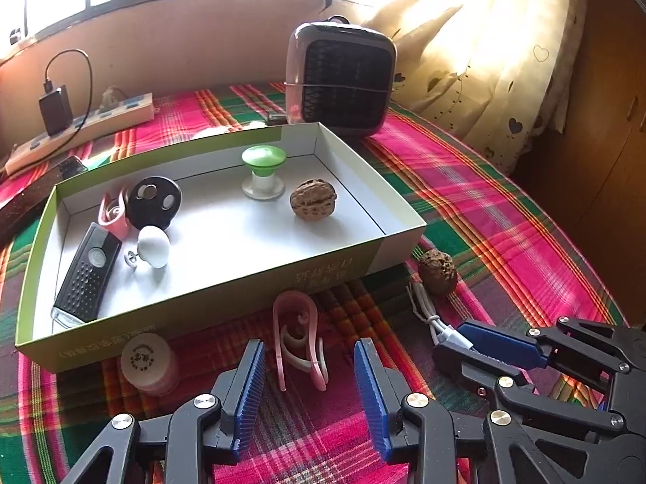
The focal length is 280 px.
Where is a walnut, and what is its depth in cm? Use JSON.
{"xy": [313, 200], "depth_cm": 18.0}
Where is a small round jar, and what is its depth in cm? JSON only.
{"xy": [144, 356], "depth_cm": 10.7}
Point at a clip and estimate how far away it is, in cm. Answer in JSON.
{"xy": [296, 338], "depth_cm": 13.6}
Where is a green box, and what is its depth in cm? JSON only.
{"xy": [217, 302], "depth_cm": 12.3}
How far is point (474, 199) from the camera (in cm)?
25.9
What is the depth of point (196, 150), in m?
0.20
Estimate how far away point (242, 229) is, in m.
0.19
